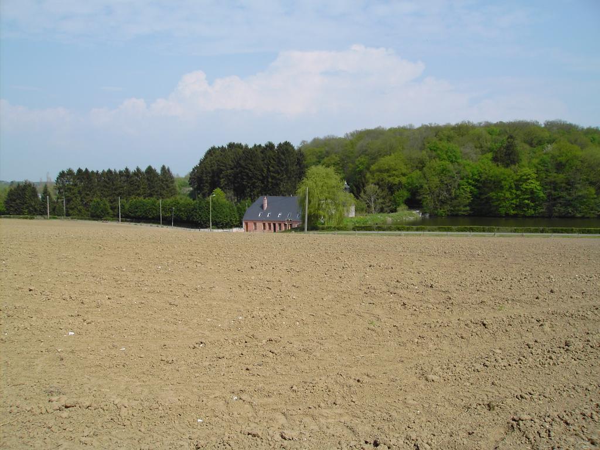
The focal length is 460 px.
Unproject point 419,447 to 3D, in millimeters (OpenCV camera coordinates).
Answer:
(1524, 2828, 5855)

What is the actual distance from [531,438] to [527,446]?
0.19m

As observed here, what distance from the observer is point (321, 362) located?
8.46m

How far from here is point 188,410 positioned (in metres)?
6.81

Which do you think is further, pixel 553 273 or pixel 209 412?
pixel 553 273

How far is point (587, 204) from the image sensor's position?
6962cm

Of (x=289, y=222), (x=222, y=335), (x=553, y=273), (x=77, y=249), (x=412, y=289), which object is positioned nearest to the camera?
(x=222, y=335)

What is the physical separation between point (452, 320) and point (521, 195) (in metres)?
73.9

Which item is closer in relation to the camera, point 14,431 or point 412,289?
point 14,431

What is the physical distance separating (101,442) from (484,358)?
256 inches

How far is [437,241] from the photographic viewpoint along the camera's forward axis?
27359 millimetres

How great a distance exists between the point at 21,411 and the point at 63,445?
4.33 ft

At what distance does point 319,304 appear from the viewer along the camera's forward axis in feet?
39.6

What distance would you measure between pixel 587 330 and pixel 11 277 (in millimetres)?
15419

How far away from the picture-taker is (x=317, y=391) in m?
7.38

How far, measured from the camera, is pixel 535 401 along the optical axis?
6844 millimetres

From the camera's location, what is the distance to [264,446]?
19.7ft

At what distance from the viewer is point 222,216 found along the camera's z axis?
258ft

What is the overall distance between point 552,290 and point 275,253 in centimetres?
1105

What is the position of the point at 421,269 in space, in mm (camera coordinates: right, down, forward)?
(4432, 1613, 16781)

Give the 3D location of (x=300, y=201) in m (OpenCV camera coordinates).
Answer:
(0.04, -2.89, 56.00)

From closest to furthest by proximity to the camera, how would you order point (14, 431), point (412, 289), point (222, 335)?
point (14, 431), point (222, 335), point (412, 289)
